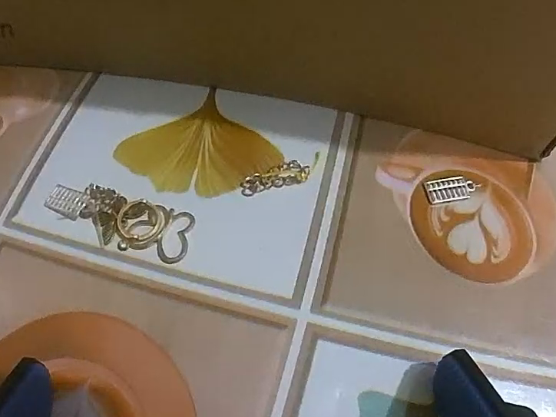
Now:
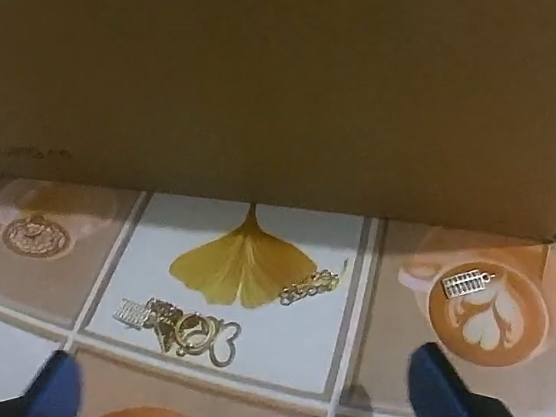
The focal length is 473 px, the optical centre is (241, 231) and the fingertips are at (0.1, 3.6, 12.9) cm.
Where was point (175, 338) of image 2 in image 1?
[117, 229]
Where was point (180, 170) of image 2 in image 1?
[135, 50]
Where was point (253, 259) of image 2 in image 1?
[211, 145]
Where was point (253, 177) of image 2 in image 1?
[216, 61]
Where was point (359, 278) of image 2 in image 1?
[332, 172]
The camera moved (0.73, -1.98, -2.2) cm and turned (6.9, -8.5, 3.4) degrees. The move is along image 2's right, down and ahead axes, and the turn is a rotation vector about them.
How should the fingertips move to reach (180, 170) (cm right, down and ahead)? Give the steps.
In image 1: (135, 50)
Lens distortion: too large to triangulate
Depth ~ 18.3 cm
Right of the camera = (x - centre x) * depth / focal length = (180 - 241) * 18.3 / 473 = -2.4 cm
Down from the camera = (y - centre y) * depth / focal length = (170 - 231) * 18.3 / 473 = -2.4 cm
From the fingertips = (right, down, depth) - fingertips = (-2.4, -2.4, 18.3) - (0.1, 3.6, 12.9) = (-2.5, -6.0, 5.4) cm
Between the fingers? no
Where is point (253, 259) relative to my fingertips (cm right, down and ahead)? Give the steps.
In image 1: (211, 145)
Lens distortion: small
Corrected for the turn = (211, 145) rotated by (-6.9, 8.5, -3.4) degrees = (278, 203)
Disparity in y = 203 - 259 = -56 px
Pixels from centre = 203 - 231 = -28 px
Depth = (focal length * move down - pixels from centre * move ahead) / disparity = (473 * (-1.98) - (-28) * (-2.2)) / (-56) = (-936.54 - 61.6) / (-56) = -998.14 / (-56) = 17.8 cm
Right of the camera = (x - centre x) * depth / focal length = (253 - 241) * 17.8 / 473 = 0.5 cm
Down from the camera = (y - centre y) * depth / focal length = (259 - 231) * 17.8 / 473 = 1.1 cm
From the fingertips = (right, down, depth) - fingertips = (0.5, 1.1, 17.8) - (0.1, 3.6, 12.9) = (0.4, -2.5, 4.9) cm
Between the fingers? no
